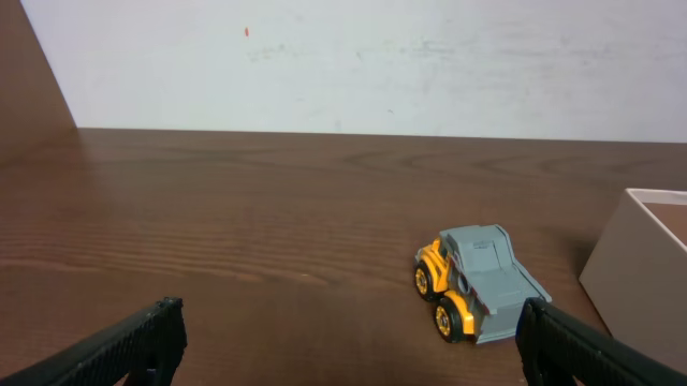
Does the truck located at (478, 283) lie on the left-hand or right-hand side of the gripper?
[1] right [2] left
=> [1]
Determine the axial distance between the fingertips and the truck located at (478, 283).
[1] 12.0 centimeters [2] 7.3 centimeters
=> [1]
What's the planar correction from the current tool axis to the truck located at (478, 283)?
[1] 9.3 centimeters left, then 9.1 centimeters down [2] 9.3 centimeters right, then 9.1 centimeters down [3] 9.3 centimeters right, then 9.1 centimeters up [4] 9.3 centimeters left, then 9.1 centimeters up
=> [2]
